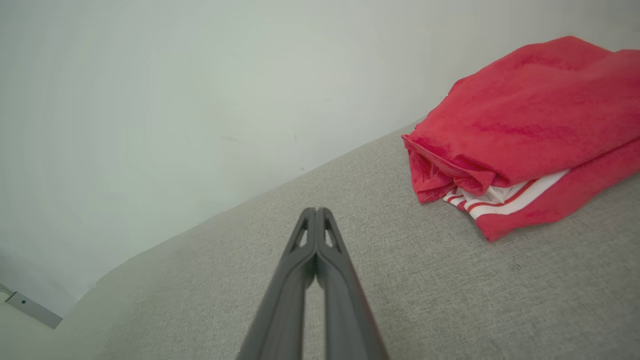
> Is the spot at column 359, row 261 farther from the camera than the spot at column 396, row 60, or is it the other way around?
the spot at column 396, row 60
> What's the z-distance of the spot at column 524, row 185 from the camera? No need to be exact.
~0.19 m
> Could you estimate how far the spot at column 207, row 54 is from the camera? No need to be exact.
~0.58 m
